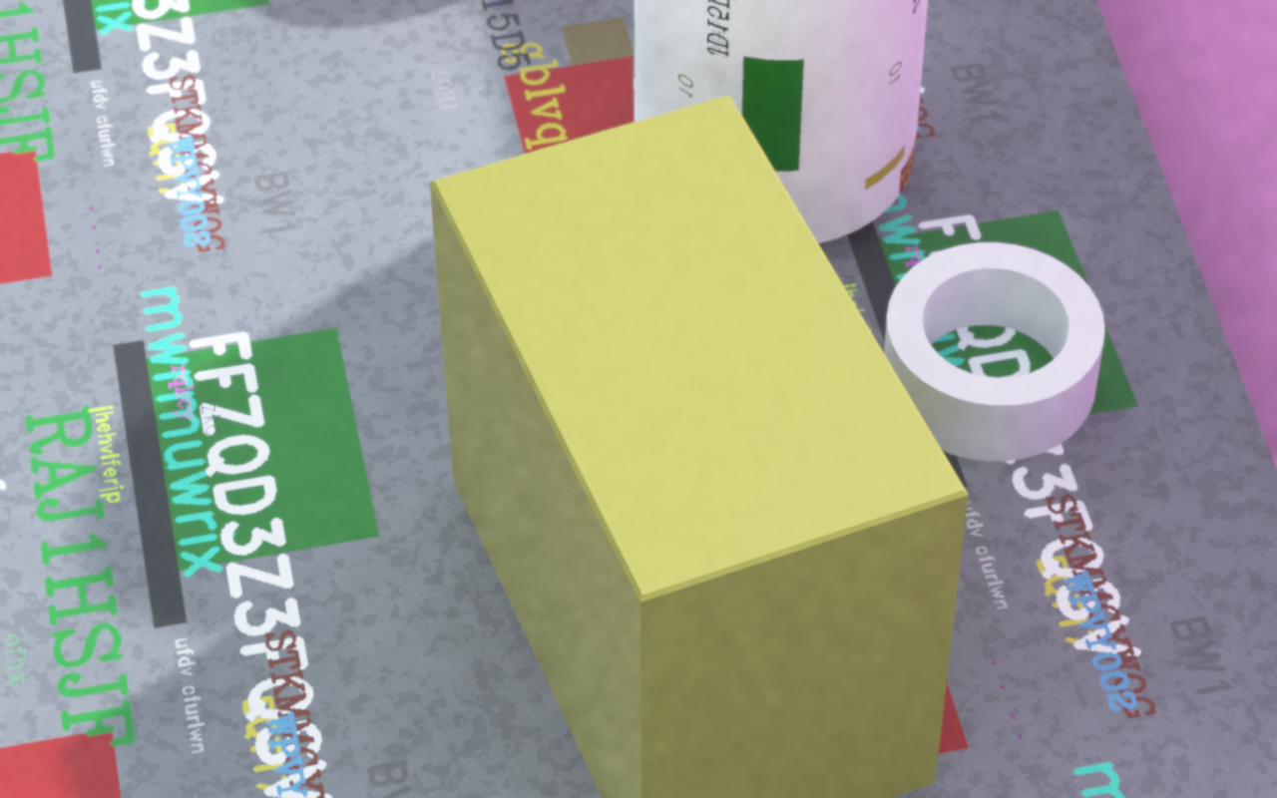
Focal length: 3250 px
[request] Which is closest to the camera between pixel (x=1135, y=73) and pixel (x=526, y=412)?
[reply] Pixel (x=526, y=412)
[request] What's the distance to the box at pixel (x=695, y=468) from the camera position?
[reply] 58.4 centimetres
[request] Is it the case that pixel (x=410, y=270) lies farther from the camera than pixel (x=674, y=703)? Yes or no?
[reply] Yes
